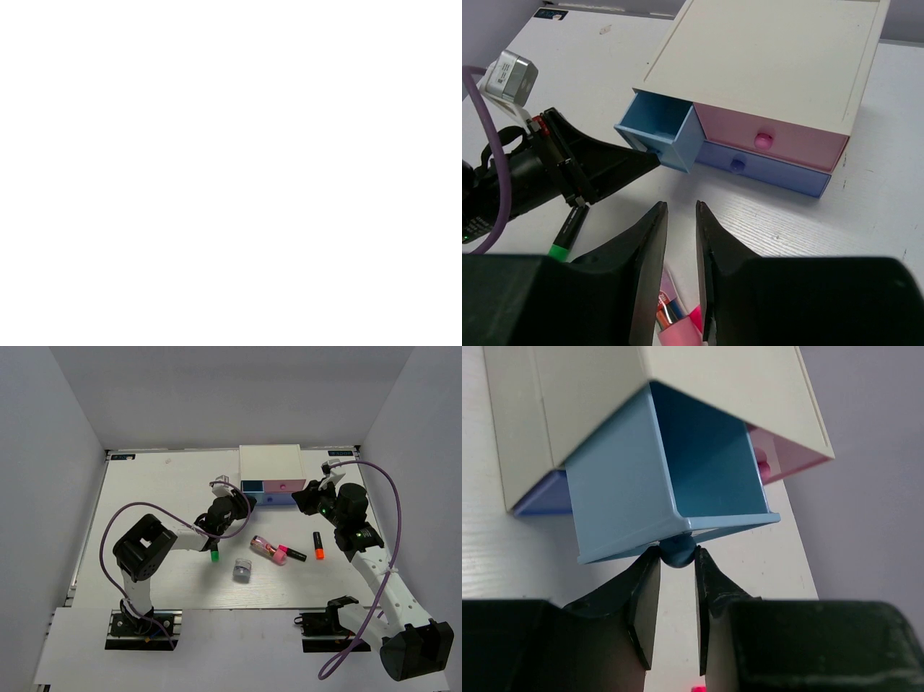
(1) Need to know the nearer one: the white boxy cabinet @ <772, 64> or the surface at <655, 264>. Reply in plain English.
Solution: Looking at the white boxy cabinet @ <772, 64> and the surface at <655, 264>, the camera sits closer to the surface at <655, 264>.
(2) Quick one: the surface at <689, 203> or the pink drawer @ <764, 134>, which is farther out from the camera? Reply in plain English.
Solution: Of the pair the pink drawer @ <764, 134> and the surface at <689, 203>, the one farther out is the surface at <689, 203>.
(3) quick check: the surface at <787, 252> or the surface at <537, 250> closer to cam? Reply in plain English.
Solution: In the comparison between the surface at <787, 252> and the surface at <537, 250>, the closer to the camera is the surface at <787, 252>.
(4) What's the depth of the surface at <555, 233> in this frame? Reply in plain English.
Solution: From the lens, the surface at <555, 233> is about 45.2 cm away.
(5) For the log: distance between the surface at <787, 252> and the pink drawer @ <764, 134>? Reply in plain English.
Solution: Taking depth into account, the surface at <787, 252> and the pink drawer @ <764, 134> are 16.2 cm apart.
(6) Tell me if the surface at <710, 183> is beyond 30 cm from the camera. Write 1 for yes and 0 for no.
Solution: 1
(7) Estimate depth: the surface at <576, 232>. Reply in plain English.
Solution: The range from the camera to the surface at <576, 232> is 43.8 cm.
